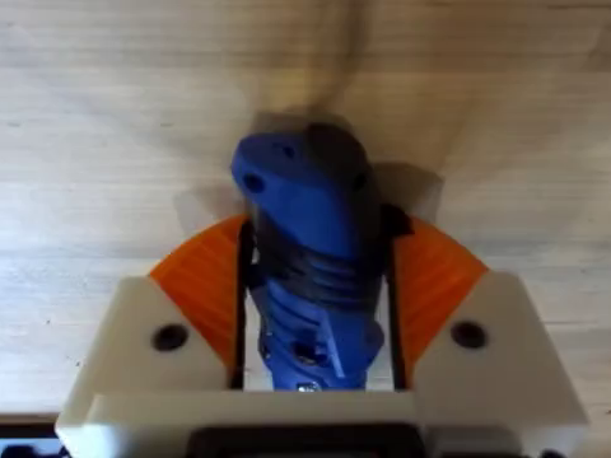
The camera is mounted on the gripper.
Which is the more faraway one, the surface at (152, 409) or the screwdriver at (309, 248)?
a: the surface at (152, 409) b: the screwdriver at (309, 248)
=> b
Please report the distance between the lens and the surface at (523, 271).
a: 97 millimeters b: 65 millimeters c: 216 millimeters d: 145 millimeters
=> c
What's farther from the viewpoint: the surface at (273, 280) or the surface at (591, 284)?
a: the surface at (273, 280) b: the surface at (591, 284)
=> b
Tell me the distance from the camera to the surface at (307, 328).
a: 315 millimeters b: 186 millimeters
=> b
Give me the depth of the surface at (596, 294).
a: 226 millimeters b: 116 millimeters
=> a
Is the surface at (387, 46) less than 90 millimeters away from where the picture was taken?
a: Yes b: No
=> b
